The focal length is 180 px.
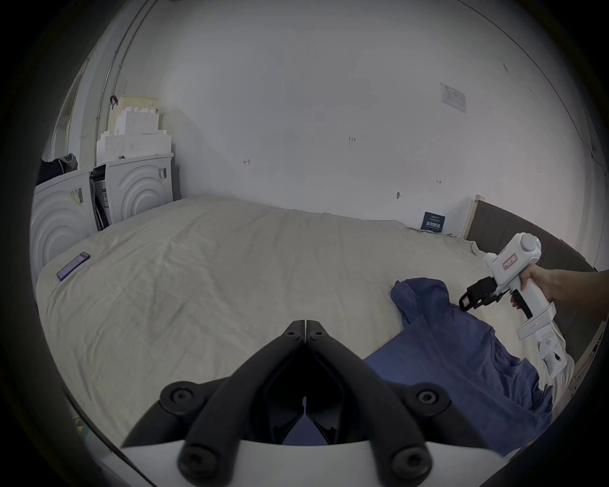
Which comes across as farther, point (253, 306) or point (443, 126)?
point (443, 126)

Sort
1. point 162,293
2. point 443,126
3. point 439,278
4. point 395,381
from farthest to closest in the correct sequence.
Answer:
point 443,126 → point 439,278 → point 162,293 → point 395,381

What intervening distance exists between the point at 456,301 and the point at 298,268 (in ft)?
1.517

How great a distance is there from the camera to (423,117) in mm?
764

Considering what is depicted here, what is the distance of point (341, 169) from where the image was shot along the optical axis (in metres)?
0.998

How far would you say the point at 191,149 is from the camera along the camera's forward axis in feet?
3.483

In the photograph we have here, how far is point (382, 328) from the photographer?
0.307m

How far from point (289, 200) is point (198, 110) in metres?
0.999

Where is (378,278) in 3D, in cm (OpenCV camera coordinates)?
(20.1, 9.4, 46.1)

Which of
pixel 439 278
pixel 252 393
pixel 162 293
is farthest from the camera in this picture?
pixel 439 278

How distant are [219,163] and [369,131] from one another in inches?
39.56

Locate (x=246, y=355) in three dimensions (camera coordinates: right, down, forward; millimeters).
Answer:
(-90, 171, 233)

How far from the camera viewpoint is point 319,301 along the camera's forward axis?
0.364 m

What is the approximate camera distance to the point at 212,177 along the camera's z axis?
1.133 metres

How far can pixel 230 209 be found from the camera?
2.899ft

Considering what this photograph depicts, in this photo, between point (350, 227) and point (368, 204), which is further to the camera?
point (368, 204)

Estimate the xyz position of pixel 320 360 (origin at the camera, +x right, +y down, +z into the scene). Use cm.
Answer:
(0.7, 5.5, 7.3)

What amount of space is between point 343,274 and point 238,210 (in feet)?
2.218

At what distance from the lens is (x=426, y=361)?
22.4cm

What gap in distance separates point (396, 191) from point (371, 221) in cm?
27.0

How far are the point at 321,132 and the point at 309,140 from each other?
0.279 feet

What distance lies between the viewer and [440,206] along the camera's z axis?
966mm

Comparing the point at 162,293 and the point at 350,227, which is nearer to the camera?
the point at 162,293
